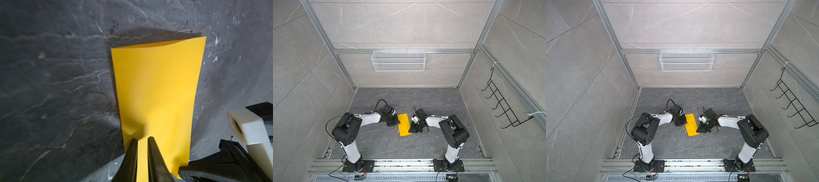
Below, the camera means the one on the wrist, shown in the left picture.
From the fingertips, the distance to the yellow paper near (155,86) comes to 5.3cm.
